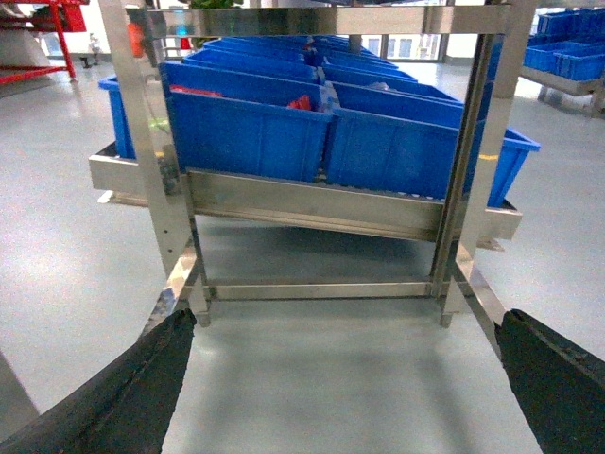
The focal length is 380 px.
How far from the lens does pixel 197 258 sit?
2.570ft

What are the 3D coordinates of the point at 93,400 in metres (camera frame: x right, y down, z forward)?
(-0.040, 0.030, 0.069)

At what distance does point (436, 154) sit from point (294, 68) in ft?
2.65

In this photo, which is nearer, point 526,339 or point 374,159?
point 526,339

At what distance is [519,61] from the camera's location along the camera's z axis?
597mm

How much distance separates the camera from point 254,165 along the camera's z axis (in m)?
0.85

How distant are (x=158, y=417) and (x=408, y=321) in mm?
884

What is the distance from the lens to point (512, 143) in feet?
2.74

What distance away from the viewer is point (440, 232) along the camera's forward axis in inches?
33.79

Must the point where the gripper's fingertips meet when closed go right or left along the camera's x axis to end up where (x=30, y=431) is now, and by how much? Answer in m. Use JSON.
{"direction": "left", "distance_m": 0.055}

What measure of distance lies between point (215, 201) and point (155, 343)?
78.2 centimetres

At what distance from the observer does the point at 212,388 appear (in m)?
0.74

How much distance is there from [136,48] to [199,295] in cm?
48.7

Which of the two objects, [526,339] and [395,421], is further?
[395,421]

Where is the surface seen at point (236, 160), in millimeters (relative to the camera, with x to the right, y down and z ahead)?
(-162, -169, 840)

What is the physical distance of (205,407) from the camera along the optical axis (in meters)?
0.71

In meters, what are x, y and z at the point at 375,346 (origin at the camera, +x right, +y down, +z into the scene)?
(0.148, 0.247, 0.842)

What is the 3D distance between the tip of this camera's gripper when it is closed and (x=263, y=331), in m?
0.81

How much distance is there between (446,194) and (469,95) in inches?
8.04

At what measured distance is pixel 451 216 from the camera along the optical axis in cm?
80.1

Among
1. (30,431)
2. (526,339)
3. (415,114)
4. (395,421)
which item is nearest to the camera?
(30,431)

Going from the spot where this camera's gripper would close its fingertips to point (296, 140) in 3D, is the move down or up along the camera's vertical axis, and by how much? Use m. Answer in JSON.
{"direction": "up", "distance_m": 0.231}

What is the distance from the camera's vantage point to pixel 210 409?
707 mm

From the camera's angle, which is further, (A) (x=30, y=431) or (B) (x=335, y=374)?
(B) (x=335, y=374)

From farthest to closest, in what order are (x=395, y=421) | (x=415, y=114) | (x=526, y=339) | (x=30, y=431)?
(x=415, y=114)
(x=395, y=421)
(x=526, y=339)
(x=30, y=431)

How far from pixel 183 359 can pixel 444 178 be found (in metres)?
0.88

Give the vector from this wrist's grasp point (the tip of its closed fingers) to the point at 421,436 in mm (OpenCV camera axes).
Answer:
(190, 334, 568)
